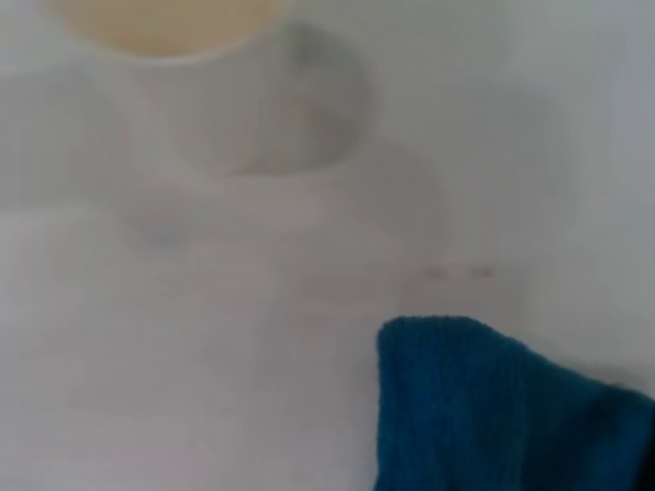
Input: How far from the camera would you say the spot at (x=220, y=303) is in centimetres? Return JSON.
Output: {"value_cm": 25.0}
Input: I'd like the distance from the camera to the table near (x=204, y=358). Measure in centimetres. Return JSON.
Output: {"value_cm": 24.5}
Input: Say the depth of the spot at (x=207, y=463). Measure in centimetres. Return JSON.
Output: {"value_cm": 23.3}
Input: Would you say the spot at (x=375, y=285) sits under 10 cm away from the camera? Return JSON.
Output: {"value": false}
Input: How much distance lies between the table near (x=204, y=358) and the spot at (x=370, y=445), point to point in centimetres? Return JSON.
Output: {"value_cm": 7.3}
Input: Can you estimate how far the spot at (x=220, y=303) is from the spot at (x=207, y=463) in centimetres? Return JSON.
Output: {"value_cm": 6.1}
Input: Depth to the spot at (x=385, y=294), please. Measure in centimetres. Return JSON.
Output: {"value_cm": 24.9}
